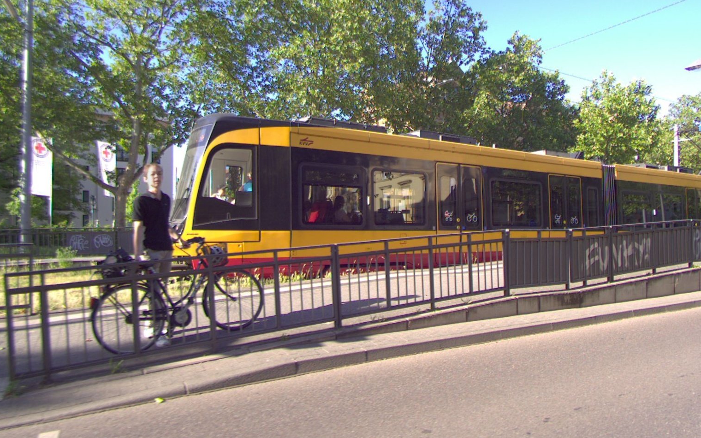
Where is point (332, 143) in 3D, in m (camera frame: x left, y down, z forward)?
(0.37, -1.51, 9.47)

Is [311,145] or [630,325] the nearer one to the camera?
[630,325]

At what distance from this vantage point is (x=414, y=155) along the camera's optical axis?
415 inches

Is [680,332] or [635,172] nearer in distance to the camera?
[680,332]

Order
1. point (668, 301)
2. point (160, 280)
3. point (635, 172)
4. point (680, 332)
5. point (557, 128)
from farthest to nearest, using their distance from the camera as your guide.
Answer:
point (557, 128) > point (635, 172) > point (668, 301) > point (680, 332) > point (160, 280)

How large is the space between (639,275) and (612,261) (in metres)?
0.73

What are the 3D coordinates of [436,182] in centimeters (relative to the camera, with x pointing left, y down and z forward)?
(-263, -107, 1376)

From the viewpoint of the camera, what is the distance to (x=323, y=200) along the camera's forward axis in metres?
9.49

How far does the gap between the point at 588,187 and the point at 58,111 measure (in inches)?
940

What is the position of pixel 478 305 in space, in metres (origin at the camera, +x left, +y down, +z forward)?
(-1.78, 1.15, 6.25)

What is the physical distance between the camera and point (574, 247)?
756 cm

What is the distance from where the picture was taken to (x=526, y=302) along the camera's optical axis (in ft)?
22.1

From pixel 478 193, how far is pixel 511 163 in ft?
4.88

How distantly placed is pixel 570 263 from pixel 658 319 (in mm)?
1448

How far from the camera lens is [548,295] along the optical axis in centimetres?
699

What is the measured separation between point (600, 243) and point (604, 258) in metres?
0.30

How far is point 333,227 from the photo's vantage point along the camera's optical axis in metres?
9.44

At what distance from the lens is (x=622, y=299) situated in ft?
25.5

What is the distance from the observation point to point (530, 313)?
6522 millimetres

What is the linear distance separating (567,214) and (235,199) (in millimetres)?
9786

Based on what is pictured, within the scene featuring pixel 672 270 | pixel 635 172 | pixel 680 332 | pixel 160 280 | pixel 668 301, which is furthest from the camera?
pixel 635 172

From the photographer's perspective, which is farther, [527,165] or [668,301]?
[527,165]

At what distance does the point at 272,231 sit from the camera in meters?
8.78
